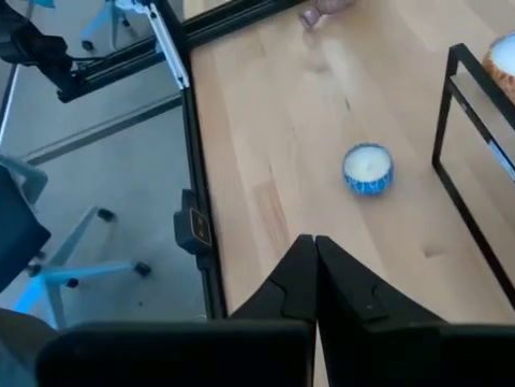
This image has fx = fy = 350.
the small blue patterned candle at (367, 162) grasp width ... 60 millimeters
